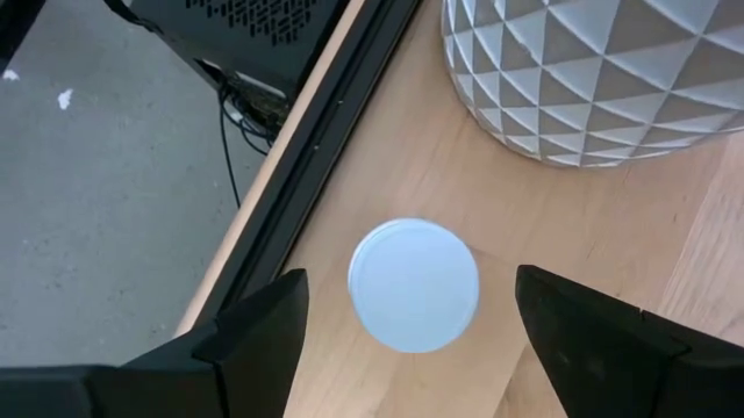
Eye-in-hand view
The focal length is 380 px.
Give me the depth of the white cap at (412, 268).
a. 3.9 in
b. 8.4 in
a. 3.9 in
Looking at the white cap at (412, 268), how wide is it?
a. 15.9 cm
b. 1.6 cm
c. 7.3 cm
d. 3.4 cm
d. 3.4 cm
